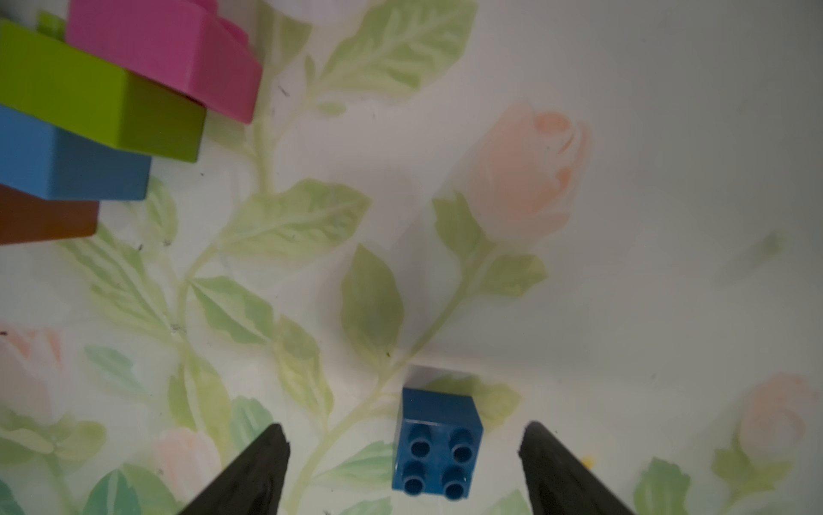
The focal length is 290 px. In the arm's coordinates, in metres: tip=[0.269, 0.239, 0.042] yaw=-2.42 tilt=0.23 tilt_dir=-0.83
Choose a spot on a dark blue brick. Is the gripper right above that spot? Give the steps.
Dark blue brick: at (437, 441)
Going straight down, the gripper lands at: (406, 372)
Error right in the picture: about 0.012 m
Error up in the picture: about -0.016 m
Picture right, in the arm's axes = (cos(yaw), sin(yaw)) = (cos(-2.42), sin(-2.42)) = (-0.751, -0.661)
Picture up, in the arm's axes = (-sin(yaw), cos(yaw)) = (0.661, -0.751)
Move = error right * picture right + error up * picture up = 0.012 * (-0.751, -0.661) + (-0.016) * (0.661, -0.751) = (-0.020, 0.004) m
Goal = tip + move = (0.269, 0.239) + (-0.020, 0.004) = (0.249, 0.243) m
Length of the move = sqrt((-0.020)^2 + 0.004^2) = 0.02040 m
Lined up (within 0.02 m)? 0.02040 >= 0.02, so no
